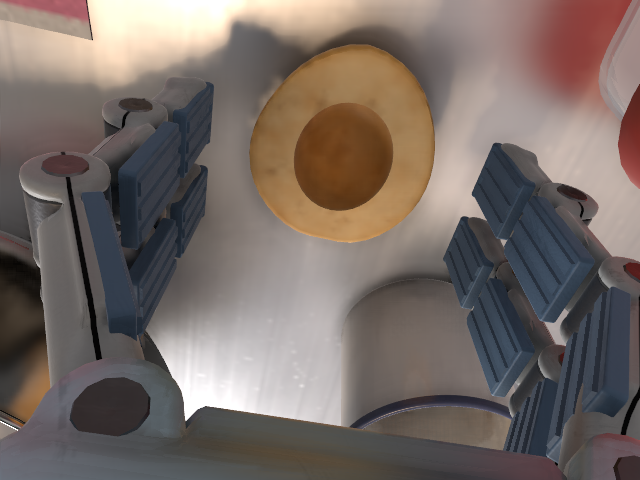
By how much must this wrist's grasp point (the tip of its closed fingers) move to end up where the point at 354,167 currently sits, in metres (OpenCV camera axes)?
(0.007, -0.016, 0.039)

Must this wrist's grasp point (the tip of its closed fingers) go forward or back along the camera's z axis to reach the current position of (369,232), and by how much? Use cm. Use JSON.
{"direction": "forward", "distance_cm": 4.0}

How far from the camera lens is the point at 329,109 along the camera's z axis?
6.66 inches

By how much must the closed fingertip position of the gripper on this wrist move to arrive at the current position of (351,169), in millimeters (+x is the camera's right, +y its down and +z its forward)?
(6, -15, 39)

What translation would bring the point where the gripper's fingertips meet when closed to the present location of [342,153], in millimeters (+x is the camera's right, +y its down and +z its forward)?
(2, -21, 38)

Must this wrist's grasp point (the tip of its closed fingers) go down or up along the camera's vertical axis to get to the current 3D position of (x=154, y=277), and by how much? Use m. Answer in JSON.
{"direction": "down", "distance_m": 0.022}

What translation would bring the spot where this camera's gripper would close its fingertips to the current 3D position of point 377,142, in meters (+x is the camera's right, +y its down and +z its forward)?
(0.015, -0.024, 0.030)

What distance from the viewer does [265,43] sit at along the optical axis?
18.3cm

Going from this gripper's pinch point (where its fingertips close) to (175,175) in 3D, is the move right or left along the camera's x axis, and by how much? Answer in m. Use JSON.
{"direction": "left", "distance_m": 0.043}

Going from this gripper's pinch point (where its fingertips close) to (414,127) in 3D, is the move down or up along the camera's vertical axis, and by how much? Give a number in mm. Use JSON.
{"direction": "up", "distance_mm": 26}

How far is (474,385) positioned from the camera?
7.46 inches

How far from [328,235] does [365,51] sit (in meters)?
0.071

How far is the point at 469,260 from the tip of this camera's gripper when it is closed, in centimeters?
4.6

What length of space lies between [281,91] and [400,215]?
0.065 meters

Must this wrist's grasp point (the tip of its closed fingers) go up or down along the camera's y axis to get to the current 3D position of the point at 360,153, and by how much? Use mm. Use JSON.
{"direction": "up", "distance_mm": 21}

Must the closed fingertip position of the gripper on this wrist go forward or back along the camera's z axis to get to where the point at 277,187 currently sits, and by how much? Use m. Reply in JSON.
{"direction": "forward", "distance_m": 0.030}

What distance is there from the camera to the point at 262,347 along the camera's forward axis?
28.0 centimetres

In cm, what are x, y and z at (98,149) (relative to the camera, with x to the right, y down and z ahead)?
(-4.7, -1.9, 10.1)

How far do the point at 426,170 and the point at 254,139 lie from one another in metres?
0.063

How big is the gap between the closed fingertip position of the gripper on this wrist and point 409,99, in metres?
0.042
